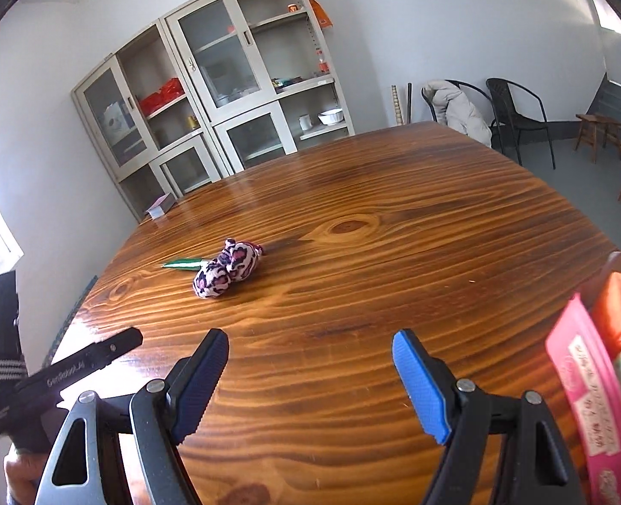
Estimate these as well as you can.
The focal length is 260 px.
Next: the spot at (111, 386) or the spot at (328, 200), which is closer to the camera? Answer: The spot at (111, 386).
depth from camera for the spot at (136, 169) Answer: Around 57.2 in.
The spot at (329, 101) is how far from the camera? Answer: Around 63.5 in.
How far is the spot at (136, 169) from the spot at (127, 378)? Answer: Around 67.1 in.
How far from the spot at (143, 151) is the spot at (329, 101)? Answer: Around 51.2 in.
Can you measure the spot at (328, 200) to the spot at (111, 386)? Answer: Around 16.7 in.
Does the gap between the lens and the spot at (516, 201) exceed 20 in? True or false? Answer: False.
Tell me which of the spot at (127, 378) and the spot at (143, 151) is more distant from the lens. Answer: The spot at (143, 151).
